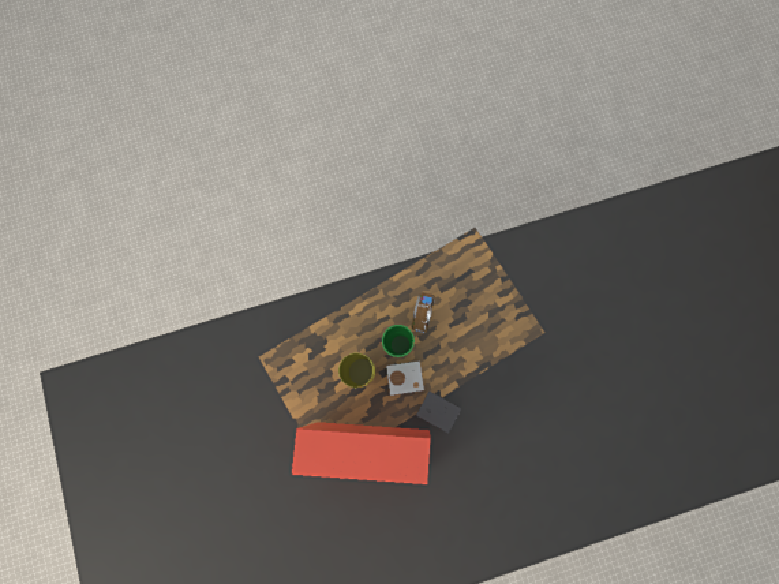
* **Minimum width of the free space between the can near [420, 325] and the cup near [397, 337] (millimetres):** 13
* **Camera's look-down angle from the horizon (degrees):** 79
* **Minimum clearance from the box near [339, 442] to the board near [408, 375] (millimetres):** 68
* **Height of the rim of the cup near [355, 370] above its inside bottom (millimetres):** 103
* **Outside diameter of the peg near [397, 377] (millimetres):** 32
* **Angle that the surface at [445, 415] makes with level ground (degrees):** 5
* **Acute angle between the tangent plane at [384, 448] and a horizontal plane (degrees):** 0
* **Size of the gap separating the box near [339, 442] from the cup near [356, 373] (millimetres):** 80
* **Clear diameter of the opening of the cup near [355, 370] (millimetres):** 68
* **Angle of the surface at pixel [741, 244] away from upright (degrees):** 90
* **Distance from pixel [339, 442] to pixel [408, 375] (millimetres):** 247
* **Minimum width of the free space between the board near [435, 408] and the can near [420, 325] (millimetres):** 127
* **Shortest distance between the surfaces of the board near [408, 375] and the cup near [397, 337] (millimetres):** 17
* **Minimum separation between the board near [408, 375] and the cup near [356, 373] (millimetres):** 25
